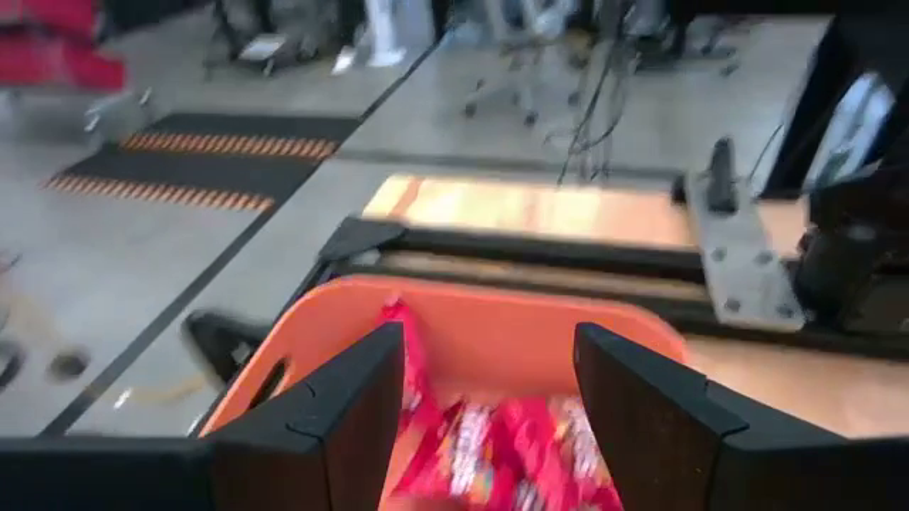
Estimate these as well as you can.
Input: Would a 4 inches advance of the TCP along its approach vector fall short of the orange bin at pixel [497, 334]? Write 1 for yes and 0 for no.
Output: 1
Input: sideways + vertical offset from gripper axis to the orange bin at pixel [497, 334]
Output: right 0.5 inches, down 2.9 inches
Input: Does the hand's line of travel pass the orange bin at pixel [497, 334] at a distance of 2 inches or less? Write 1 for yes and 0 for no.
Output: 0
